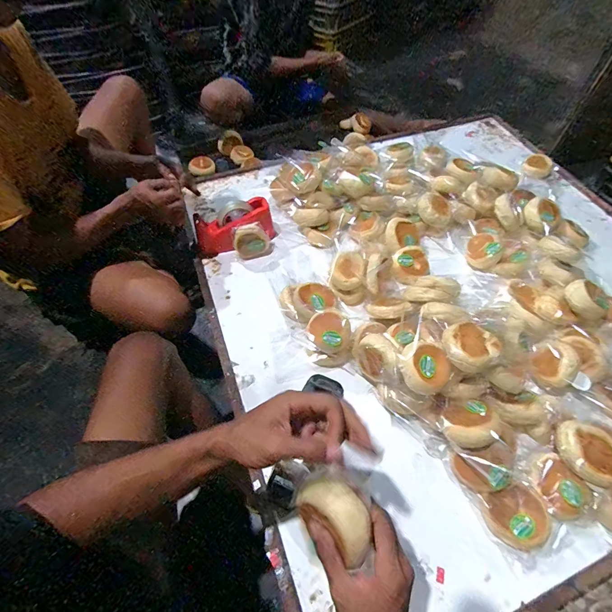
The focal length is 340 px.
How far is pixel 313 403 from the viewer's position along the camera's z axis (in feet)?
1.133

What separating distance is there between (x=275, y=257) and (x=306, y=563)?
0.641 metres

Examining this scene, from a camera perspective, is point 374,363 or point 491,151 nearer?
point 374,363

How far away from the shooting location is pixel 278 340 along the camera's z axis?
29.52 inches

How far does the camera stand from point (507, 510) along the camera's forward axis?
54.6 centimetres

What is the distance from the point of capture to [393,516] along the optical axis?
56.5cm

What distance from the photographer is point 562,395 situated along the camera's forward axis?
654 millimetres

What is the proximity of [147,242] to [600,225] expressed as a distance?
1229mm

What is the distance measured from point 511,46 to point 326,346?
1.639m

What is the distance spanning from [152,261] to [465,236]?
0.824 meters

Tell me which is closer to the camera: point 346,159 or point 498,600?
point 498,600

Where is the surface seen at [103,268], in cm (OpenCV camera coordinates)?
(-46.2, -8.6, 77.2)

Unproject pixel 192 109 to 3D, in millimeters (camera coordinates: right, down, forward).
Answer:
(-407, -707, 1221)

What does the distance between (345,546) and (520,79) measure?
1.881 m

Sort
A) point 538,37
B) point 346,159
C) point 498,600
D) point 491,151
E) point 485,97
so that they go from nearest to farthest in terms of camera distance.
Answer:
point 498,600 < point 346,159 < point 491,151 < point 538,37 < point 485,97

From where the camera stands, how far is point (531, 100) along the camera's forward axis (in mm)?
1474

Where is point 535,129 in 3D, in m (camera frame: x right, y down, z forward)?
(1.004, -0.773, 1.488)

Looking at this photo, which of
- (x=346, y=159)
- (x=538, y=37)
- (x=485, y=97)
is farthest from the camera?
(x=485, y=97)

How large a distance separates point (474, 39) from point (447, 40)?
0.110 metres

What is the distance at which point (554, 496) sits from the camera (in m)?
0.558

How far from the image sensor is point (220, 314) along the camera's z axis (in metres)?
0.791

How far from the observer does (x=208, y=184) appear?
105.0 cm

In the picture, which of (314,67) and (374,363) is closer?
(374,363)
